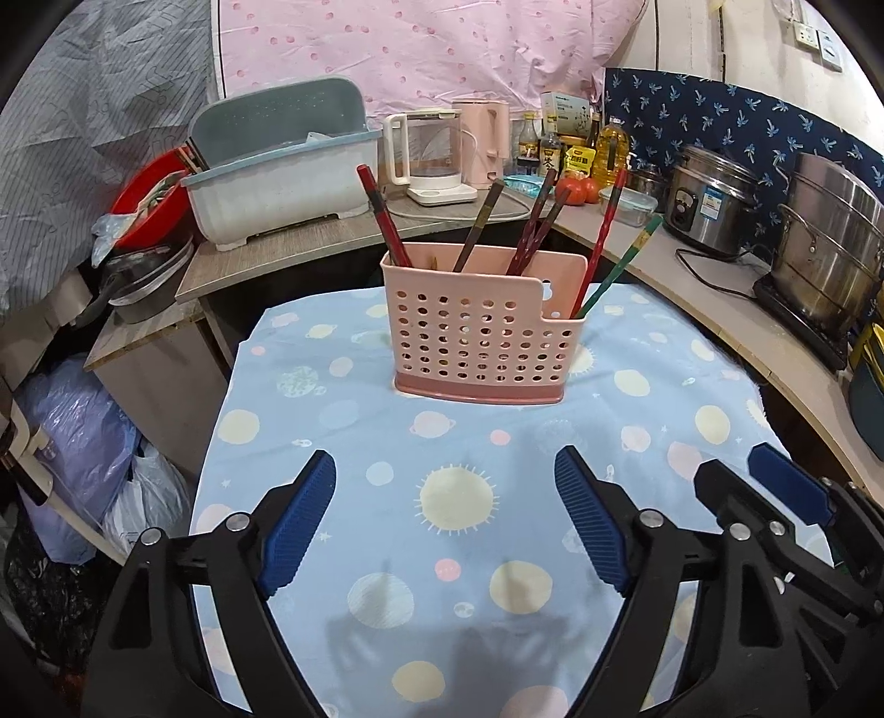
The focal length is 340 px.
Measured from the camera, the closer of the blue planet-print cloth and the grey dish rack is the blue planet-print cloth.
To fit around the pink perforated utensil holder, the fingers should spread 17.8 cm.
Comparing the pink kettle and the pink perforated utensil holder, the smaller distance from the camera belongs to the pink perforated utensil holder.
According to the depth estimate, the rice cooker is 55.1 cm from the camera.
